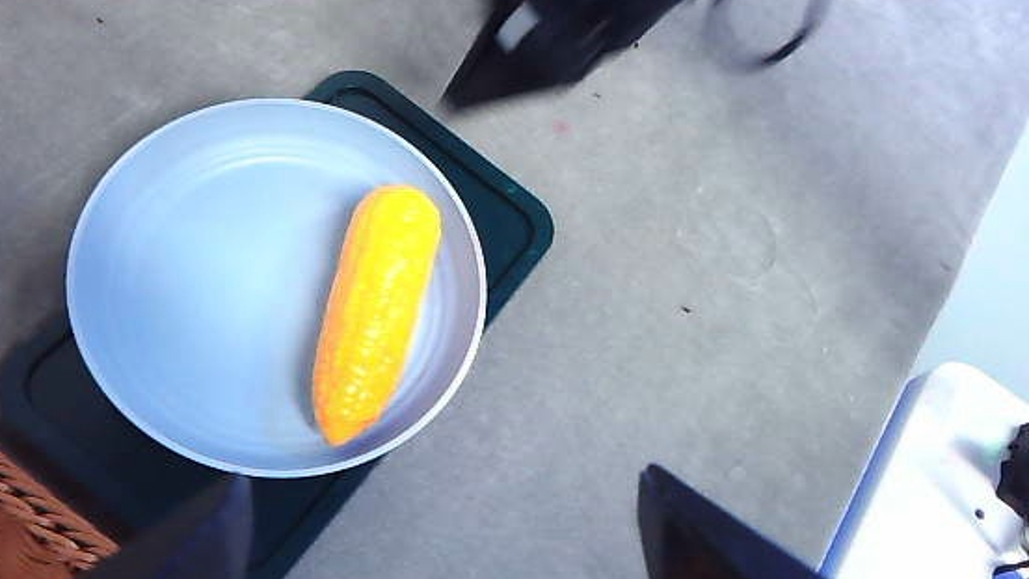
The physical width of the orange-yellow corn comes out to 4.7 cm.
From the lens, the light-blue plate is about 44.2 cm away.
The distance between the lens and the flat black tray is 49.7 cm.
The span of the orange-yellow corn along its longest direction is 14.1 cm.
